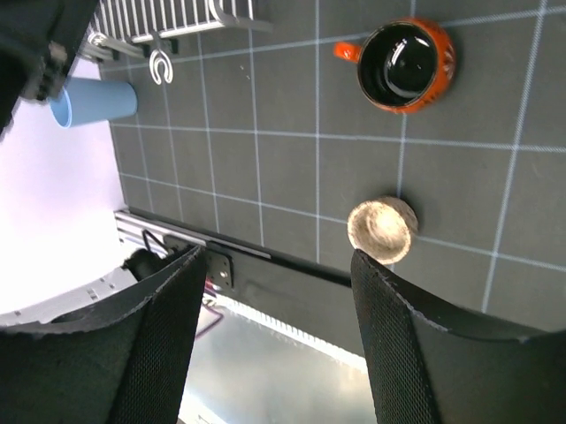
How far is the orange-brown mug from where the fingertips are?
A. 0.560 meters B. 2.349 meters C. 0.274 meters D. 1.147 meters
C.

